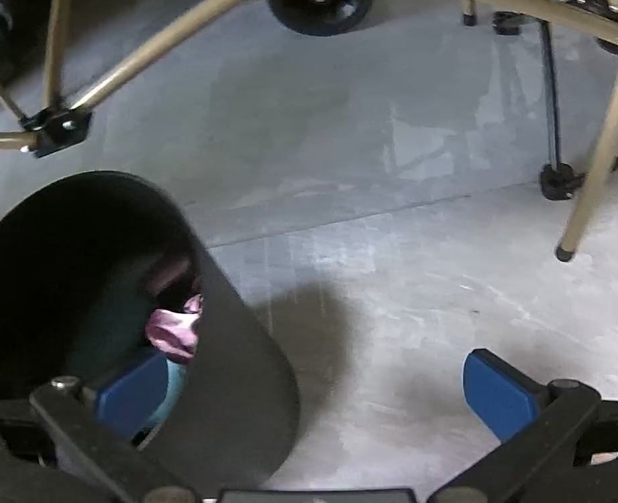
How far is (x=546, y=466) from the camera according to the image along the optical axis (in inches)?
2.51

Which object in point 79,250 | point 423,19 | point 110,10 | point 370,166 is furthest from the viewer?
point 110,10

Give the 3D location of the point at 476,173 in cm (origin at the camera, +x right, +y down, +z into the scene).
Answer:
(20.3, -9.4, 57.6)

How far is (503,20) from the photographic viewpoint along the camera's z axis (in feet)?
2.188

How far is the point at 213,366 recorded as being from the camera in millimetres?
262

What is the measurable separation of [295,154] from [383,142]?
4.54 inches

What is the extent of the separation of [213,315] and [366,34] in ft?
2.024

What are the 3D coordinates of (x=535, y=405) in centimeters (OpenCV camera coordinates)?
(4.6, 3.2, 9.0)

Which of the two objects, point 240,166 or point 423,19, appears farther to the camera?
point 423,19

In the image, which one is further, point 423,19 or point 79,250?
point 423,19

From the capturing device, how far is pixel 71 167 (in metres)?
0.734

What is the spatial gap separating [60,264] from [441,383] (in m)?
0.371

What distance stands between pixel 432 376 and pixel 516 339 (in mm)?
96

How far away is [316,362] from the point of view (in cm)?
51.0

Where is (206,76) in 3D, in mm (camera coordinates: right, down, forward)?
(-168, -283, 761)

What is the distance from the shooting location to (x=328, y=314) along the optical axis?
0.532 meters

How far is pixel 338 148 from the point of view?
634 millimetres

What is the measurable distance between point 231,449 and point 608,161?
1.199 feet

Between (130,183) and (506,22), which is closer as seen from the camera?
(130,183)

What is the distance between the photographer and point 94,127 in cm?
76.5

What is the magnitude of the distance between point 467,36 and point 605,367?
1.712 feet

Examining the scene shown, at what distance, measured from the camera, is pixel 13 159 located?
785mm

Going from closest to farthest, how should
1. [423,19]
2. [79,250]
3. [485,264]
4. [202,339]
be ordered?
[202,339], [79,250], [485,264], [423,19]
